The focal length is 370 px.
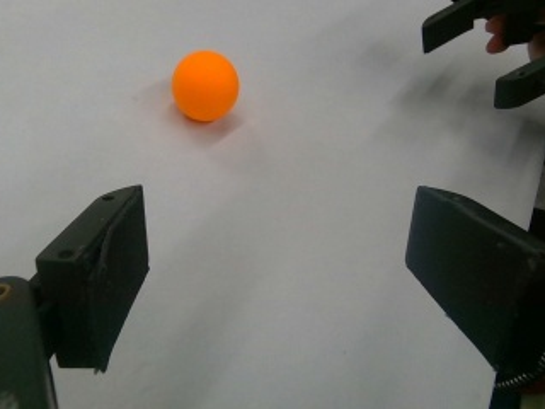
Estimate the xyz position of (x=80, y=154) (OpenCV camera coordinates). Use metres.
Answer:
(-0.103, -0.027, 0.189)

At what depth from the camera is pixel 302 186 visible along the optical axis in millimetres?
225

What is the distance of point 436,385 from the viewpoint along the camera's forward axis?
18.0 cm

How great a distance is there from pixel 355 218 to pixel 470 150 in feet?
0.447

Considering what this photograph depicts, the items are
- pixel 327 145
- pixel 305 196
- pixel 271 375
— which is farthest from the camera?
pixel 327 145

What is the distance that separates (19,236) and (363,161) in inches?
8.04

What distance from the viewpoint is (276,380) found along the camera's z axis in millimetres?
158

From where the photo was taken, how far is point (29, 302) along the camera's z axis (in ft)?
0.194

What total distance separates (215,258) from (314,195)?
0.075m

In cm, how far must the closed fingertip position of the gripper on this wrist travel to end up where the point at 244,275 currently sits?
7.7

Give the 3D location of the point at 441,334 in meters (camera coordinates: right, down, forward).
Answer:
(0.086, 0.067, 0.196)

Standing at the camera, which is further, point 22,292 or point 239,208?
point 239,208

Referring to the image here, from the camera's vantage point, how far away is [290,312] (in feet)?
0.581

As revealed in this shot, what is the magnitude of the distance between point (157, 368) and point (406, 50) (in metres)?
0.343

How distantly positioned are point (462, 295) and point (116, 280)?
75mm

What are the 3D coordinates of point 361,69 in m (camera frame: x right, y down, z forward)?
(0.074, -0.114, 0.318)

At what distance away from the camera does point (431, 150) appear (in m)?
0.283

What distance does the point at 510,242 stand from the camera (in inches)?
2.92

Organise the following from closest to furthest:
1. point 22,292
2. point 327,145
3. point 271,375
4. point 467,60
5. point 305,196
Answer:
point 22,292, point 271,375, point 305,196, point 327,145, point 467,60

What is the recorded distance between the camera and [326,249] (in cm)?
20.4

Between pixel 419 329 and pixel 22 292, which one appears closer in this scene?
pixel 22 292

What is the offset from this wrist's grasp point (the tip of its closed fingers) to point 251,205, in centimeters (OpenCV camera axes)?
(-1.2, -0.2, 9.3)

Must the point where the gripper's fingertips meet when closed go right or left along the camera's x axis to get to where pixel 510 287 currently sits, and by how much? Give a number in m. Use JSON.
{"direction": "right", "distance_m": 0.045}

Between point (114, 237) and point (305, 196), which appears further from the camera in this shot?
point (305, 196)

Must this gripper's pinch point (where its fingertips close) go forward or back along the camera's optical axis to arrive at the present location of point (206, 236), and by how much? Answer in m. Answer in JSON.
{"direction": "forward", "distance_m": 0.074}

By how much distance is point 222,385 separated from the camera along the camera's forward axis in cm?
15.0

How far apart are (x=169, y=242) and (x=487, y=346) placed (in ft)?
0.450
